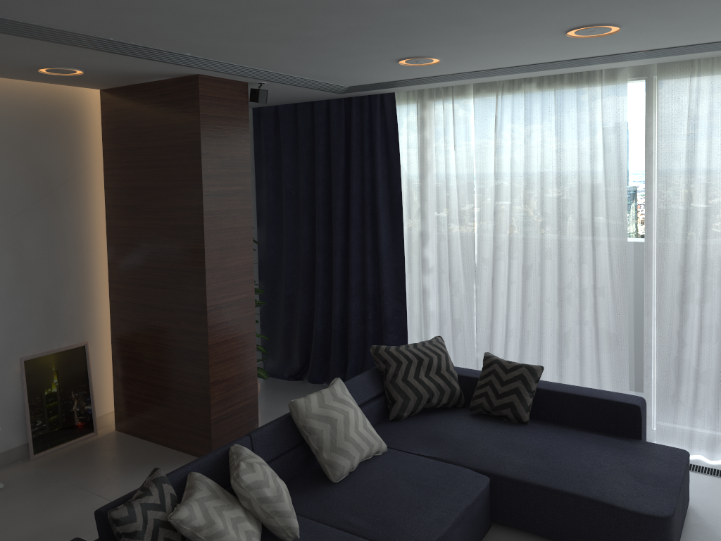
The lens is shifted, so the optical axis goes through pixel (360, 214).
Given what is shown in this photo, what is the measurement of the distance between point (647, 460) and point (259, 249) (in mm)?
3769

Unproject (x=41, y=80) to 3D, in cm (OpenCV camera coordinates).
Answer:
(-211, -89, 411)

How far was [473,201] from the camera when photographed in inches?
190

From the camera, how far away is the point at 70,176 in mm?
4507

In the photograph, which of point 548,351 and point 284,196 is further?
point 284,196

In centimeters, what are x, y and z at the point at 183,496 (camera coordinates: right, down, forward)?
(-72, 115, 253)

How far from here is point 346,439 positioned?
3248mm

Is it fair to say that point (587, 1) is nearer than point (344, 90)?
Yes

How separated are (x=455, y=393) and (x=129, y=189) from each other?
268 cm

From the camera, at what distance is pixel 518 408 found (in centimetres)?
384

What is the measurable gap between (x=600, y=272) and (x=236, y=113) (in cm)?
276

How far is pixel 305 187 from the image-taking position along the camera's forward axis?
561 cm

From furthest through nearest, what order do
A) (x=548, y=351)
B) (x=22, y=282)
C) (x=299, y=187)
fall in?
(x=299, y=187), (x=548, y=351), (x=22, y=282)

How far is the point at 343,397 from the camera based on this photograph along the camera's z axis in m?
3.46

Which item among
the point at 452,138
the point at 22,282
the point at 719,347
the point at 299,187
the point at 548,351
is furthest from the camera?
the point at 299,187

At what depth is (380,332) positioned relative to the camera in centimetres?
536

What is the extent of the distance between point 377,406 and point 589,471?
1313 millimetres

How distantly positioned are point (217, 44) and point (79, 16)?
2.37 ft

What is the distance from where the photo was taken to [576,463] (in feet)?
10.8

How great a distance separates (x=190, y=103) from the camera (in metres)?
4.04

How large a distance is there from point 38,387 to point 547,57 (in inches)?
158

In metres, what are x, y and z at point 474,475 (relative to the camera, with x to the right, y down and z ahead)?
(0.59, 1.36, 3.25)

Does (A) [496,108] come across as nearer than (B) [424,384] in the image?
No
